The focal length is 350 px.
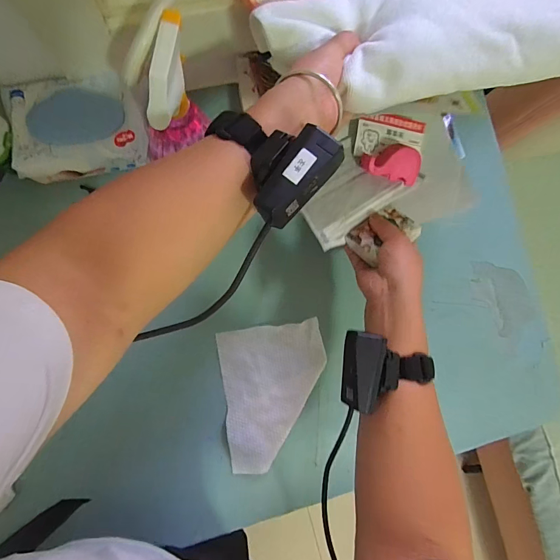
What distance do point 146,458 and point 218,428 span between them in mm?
100

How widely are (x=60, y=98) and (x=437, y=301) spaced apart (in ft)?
1.83

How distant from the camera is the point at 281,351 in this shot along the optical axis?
474 mm

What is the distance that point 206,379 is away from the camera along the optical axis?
46.8 centimetres

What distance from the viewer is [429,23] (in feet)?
0.97

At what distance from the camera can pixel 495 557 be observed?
1215 mm

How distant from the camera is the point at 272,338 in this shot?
0.47 metres

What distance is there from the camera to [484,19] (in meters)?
0.29

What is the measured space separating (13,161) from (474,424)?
69.8cm

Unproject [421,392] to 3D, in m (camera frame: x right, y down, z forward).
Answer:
(0.129, 0.102, 0.321)

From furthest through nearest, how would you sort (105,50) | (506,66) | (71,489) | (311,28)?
1. (71,489)
2. (105,50)
3. (311,28)
4. (506,66)

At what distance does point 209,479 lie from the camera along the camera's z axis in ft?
1.50

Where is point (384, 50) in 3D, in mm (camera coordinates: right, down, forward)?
(88, -193, 296)

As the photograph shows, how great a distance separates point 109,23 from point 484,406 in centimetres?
67.2

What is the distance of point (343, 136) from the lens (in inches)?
16.85

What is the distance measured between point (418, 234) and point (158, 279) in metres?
0.30

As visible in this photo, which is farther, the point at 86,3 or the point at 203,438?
the point at 203,438

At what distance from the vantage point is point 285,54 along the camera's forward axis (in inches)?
13.09

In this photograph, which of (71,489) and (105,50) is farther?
(71,489)

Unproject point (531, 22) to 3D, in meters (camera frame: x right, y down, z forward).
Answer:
(0.199, -0.204, 0.280)

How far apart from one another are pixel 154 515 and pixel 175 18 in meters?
0.55

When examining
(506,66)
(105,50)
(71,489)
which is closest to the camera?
(506,66)

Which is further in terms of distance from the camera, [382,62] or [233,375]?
[233,375]
